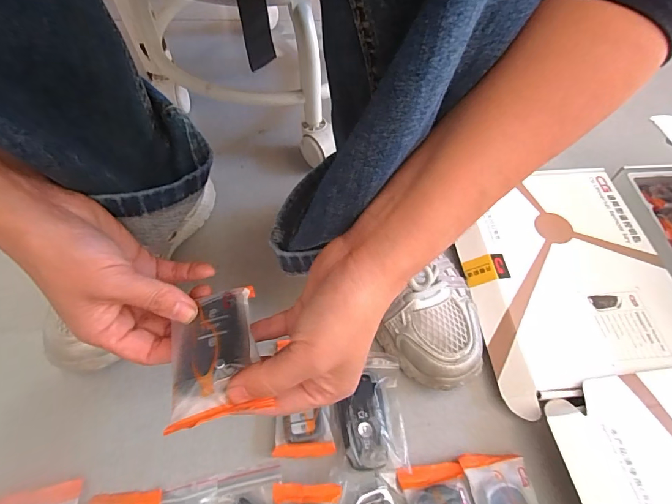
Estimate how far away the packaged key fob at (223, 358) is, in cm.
23.1
